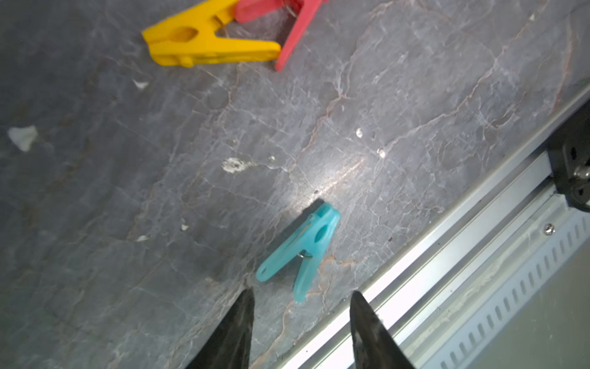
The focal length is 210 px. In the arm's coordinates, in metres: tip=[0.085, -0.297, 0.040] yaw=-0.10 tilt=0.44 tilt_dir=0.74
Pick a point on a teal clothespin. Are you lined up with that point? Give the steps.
Teal clothespin: pixel (299, 251)
Spot straight below the gripper: (284, 264)
Error right in the picture ~ 0.006 m
Error up in the picture ~ 0.012 m
Picture right, in the arm's axes = (cos(yaw), sin(yaw)) = (cos(-0.10), sin(-0.10)) = (0.995, -0.100)
Picture up, in the arm's axes = (-sin(yaw), cos(yaw)) = (0.100, 0.995)
Move = error right * picture right + error up * picture up = 0.006 * (0.995, -0.100) + 0.012 * (0.100, 0.995) = (0.007, 0.011) m
New position = tip + move = (0.085, -0.297) + (0.007, 0.011) = (0.092, -0.286) m
Distance to move = sqrt(0.007**2 + 0.011**2) = 0.013 m
Lined up (within 0.02 m)? 0.013 < 0.02, so yes
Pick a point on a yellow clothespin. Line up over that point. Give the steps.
Yellow clothespin: pixel (204, 42)
Spot straight below the gripper: (284, 264)
Error right in the picture ~ -0.037 m
Error up in the picture ~ 0.105 m
Picture right, in the arm's axes = (cos(yaw), sin(yaw)) = (cos(-0.10), sin(-0.10)) = (0.995, -0.100)
Picture up, in the arm's axes = (-sin(yaw), cos(yaw)) = (0.100, 0.995)
Move = error right * picture right + error up * picture up = -0.037 * (0.995, -0.100) + 0.105 * (0.100, 0.995) = (-0.026, 0.108) m
New position = tip + move = (0.085, -0.297) + (-0.026, 0.108) = (0.059, -0.189) m
Distance to move = sqrt((-0.026)**2 + 0.108**2) = 0.111 m
Lined up before the move (within 0.02 m)? 0.111 >= 0.02, so no
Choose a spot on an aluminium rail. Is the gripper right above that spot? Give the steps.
Aluminium rail: pixel (447, 255)
Spot straight below the gripper: (284, 264)
Error right in the picture ~ 0.126 m
Error up in the picture ~ -0.012 m (measured parallel to the ground, though from here the point appears above the landing spot)
Picture right, in the arm's axes = (cos(yaw), sin(yaw)) = (cos(-0.10), sin(-0.10)) = (0.995, -0.100)
Picture up, in the arm's axes = (-sin(yaw), cos(yaw)) = (0.100, 0.995)
Move = error right * picture right + error up * picture up = 0.126 * (0.995, -0.100) + (-0.012) * (0.100, 0.995) = (0.124, -0.025) m
New position = tip + move = (0.085, -0.297) + (0.124, -0.025) = (0.209, -0.322) m
Distance to move = sqrt(0.124**2 + (-0.025)**2) = 0.126 m
Lined up (within 0.02 m)? 0.126 >= 0.02, so no
